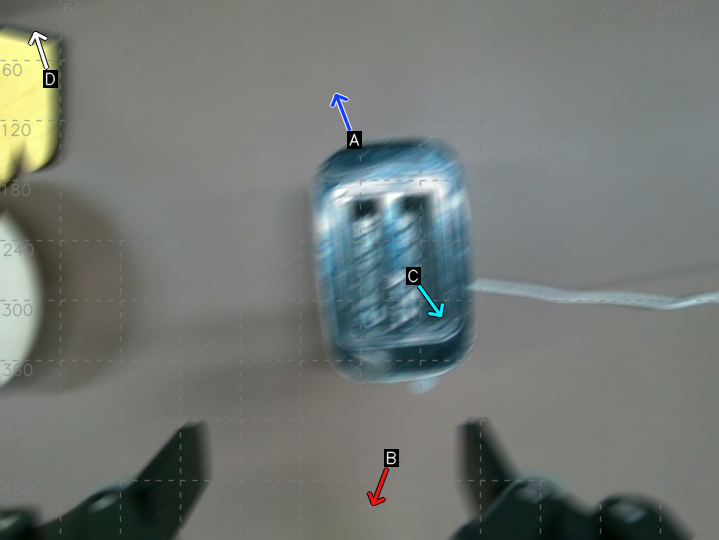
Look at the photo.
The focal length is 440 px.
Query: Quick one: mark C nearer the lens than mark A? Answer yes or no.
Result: Yes
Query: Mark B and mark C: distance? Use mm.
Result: About 368 mm, straight-line.
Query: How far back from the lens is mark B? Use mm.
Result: 654 mm from the camera.
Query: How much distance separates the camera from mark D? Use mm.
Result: 589 mm or so.
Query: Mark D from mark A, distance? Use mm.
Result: My estimate is 417 mm.
